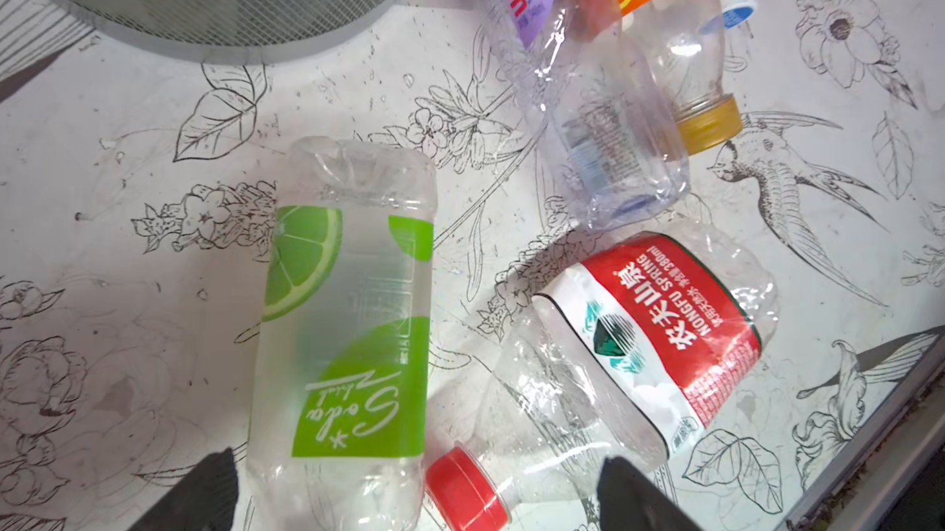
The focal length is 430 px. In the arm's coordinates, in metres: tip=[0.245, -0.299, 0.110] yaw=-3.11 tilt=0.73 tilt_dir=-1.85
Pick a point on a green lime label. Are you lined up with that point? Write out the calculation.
Green lime label: pixel (365, 410)
Where the gripper would land if lowered straight down: (384, 439)
Offset right in the picture ≈ -0.007 m
Offset up in the picture ≈ 0.008 m
Picture right, in the arm's axes = (cos(yaw), sin(yaw)) = (cos(-3.11), sin(-3.11)) = (-1.000, -0.032)
Picture up, in the arm's axes = (-sin(yaw), cos(yaw)) = (0.032, -1.000)
Move = offset right · picture right + offset up · picture up = -0.007 · (-1.000, -0.032) + 0.008 · (0.032, -1.000) = (0.007, -0.008) m
New position = tip + move = (0.245, -0.299) + (0.007, -0.008) = (0.252, -0.307) m
Distance to move = √(0.007² + (-0.008)²) = 0.011 m
Lined up (within 0.02 m)? 0.011 < 0.02, so yes
